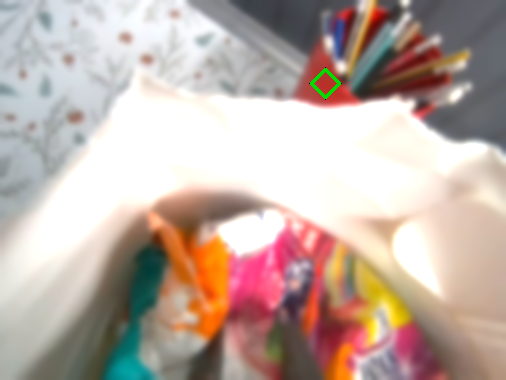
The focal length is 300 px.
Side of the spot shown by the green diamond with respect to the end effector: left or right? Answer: Right.
